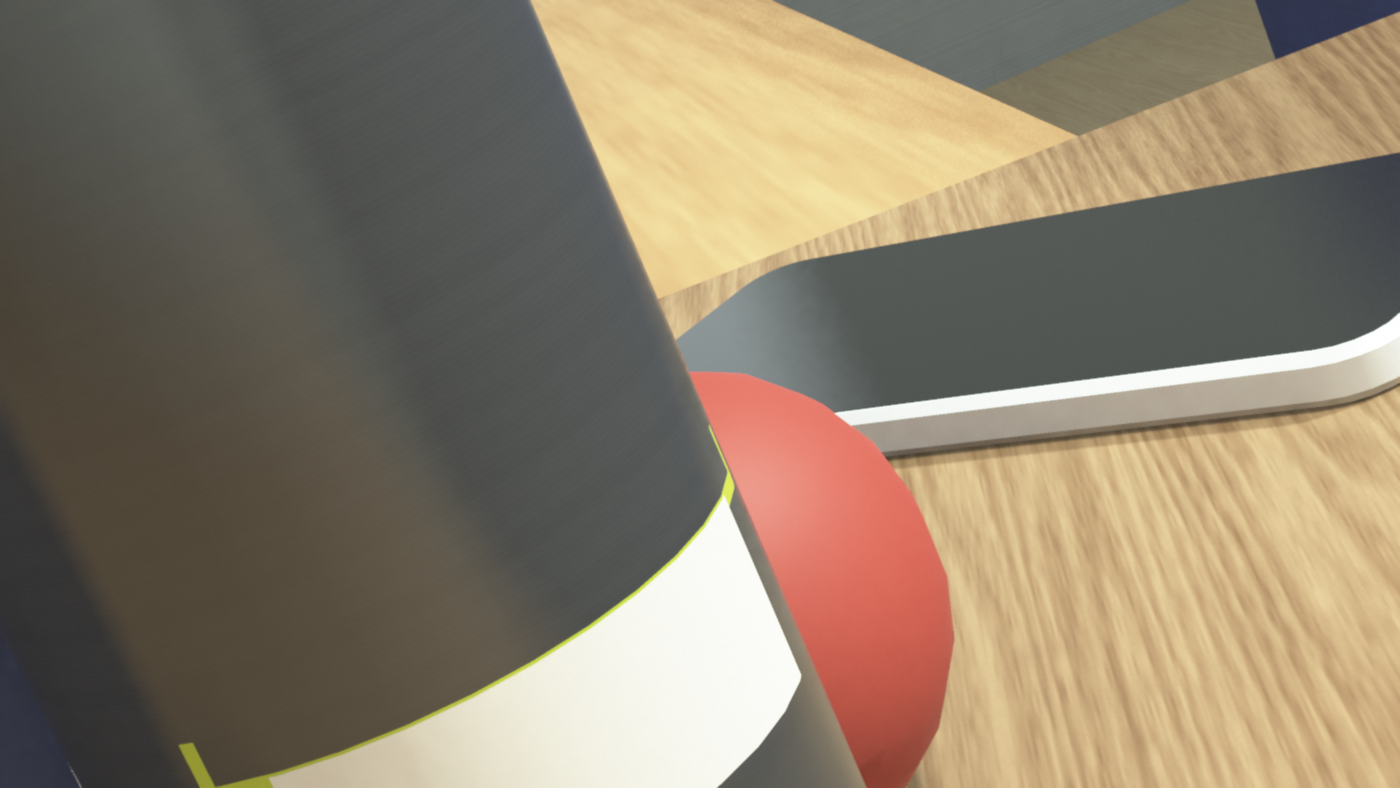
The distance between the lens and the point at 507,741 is 179 millimetres.
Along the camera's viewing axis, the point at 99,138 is 166 millimetres out.
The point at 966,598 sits 352 millimetres from the camera.
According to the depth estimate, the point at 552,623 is 180 millimetres from the camera.
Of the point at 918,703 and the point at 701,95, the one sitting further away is the point at 701,95.
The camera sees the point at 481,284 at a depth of 177 millimetres.
